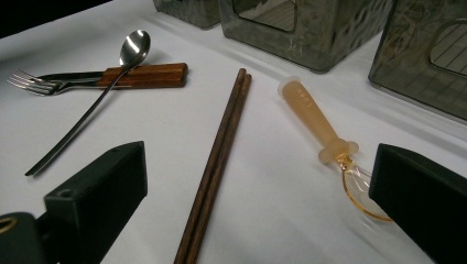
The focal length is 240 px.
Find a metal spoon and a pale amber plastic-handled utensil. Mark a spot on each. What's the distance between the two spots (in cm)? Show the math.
Metal spoon: pixel (137, 44), depth: about 26.4 cm
Pale amber plastic-handled utensil: pixel (337, 151), depth: about 15.2 cm
Gap across the image: about 20.5 cm
Depth gap = 26.4 - 15.2 = 11.2 cm
Distance = sqrt(gap across the image^2 + depth gap^2) = sqrt(20.5^2 + 11.2^2) = 23.4 cm
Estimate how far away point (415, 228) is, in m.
0.072
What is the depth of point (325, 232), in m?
0.128
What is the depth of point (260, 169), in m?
0.161
